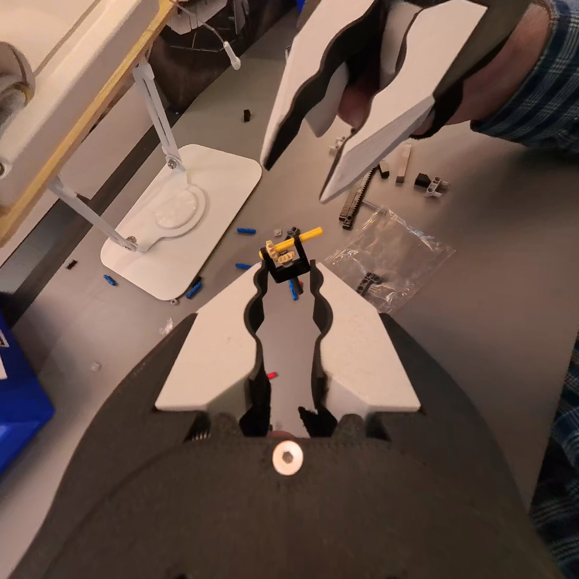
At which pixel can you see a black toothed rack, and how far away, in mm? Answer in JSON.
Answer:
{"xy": [354, 203], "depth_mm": 278}

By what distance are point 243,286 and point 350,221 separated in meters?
0.200

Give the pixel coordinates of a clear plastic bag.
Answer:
[388, 257]

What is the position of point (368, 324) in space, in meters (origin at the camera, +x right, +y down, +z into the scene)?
(0.029, 0.013, 0.088)

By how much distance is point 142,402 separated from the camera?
64 mm

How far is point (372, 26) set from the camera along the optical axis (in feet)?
0.398

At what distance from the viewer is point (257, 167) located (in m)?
0.336

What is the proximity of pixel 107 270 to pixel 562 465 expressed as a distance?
0.502 metres

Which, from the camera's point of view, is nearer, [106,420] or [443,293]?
[106,420]

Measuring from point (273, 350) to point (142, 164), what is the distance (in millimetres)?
380

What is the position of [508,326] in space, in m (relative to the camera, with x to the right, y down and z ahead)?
(0.189, 0.032, 0.210)

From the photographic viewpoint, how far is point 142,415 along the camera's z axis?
6.0cm

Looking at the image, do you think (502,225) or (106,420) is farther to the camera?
(502,225)

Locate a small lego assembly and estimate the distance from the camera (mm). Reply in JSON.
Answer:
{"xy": [288, 255], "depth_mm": 144}

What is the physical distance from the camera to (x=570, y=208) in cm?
23.0

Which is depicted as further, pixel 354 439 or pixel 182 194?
pixel 182 194

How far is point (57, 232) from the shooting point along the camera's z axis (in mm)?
390

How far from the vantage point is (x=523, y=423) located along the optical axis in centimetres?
18.6

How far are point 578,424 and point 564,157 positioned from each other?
0.827ft

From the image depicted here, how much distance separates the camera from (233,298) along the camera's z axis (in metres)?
0.102
